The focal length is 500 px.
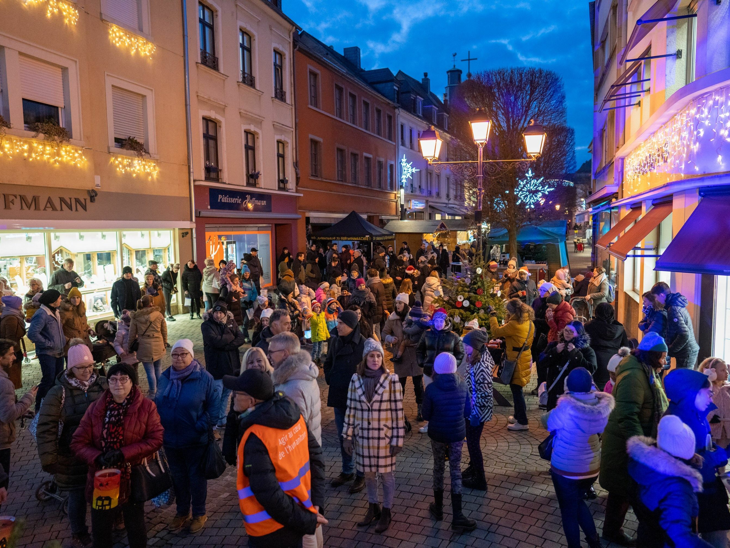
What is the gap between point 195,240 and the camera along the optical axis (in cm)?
1561

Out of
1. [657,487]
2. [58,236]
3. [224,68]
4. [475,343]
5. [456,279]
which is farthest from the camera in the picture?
[224,68]

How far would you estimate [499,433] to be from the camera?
651 cm

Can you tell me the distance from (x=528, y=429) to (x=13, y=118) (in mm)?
11475

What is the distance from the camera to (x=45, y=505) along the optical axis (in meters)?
5.04

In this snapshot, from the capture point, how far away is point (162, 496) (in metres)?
4.52

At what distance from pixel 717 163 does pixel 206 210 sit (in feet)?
44.9

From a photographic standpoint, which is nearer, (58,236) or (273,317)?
(273,317)

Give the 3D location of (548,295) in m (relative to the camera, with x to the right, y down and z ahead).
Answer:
(3.12, 0.36, 8.37)

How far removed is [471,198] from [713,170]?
26.8 meters

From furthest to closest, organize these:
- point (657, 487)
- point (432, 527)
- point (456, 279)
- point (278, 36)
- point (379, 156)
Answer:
1. point (379, 156)
2. point (278, 36)
3. point (456, 279)
4. point (432, 527)
5. point (657, 487)

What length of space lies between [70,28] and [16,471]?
10.1 metres

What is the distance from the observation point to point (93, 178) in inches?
479

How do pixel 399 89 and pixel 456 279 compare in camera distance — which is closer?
pixel 456 279

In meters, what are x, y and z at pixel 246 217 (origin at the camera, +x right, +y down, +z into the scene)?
(-4.25, -2.05, 18.17)

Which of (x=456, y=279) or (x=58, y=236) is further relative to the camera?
(x=58, y=236)

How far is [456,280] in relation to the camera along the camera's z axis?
29.9ft

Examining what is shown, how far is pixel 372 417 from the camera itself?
4.43m

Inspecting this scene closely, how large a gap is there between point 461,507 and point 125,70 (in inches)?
524

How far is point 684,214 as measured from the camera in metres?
6.93

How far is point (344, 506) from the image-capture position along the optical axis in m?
4.88

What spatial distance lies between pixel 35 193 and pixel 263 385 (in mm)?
10531

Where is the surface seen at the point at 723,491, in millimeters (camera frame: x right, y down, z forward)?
(2430, 1473, 3298)
